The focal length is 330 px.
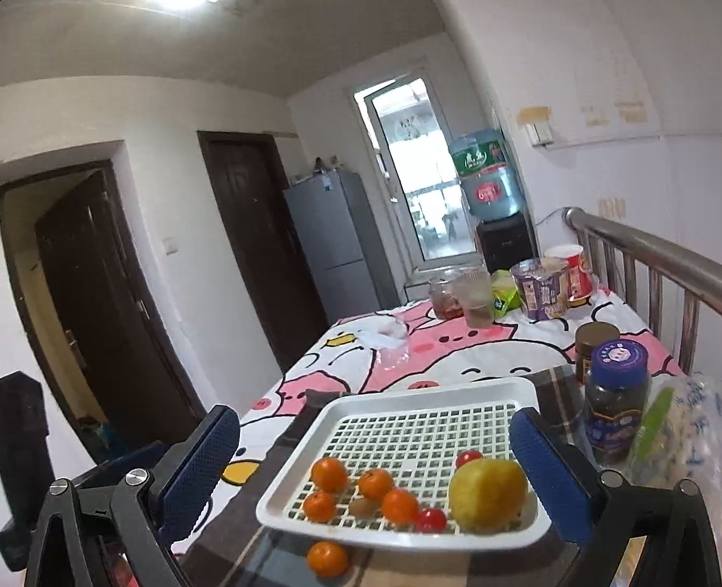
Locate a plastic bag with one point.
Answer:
(700, 453)

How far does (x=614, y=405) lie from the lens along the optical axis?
0.219 m

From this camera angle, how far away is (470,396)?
0.414m

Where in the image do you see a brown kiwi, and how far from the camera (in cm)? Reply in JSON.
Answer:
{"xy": [359, 505], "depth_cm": 28.1}

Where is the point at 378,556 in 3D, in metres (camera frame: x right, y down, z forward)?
(0.015, 0.253, 0.238)

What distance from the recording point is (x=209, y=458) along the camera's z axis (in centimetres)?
8.1

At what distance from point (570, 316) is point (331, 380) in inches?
20.33

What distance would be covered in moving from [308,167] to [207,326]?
1.957 metres

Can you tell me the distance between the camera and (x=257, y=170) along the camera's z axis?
2.395m

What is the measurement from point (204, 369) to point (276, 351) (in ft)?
2.095

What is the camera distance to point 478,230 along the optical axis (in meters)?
1.280

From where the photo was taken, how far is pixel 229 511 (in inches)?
13.54

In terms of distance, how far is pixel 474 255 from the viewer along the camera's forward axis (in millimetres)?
2967

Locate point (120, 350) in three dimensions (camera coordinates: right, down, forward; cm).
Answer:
(-150.9, 32.7, 159.6)

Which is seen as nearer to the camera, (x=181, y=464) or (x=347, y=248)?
(x=181, y=464)

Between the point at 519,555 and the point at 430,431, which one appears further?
the point at 430,431

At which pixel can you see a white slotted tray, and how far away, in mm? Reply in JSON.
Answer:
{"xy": [289, 511], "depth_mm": 318}

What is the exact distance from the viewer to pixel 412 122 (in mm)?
2759

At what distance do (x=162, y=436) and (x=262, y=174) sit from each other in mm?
2113

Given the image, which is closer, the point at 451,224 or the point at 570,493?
the point at 570,493

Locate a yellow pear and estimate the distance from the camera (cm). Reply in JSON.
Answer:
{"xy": [488, 493], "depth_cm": 20.7}
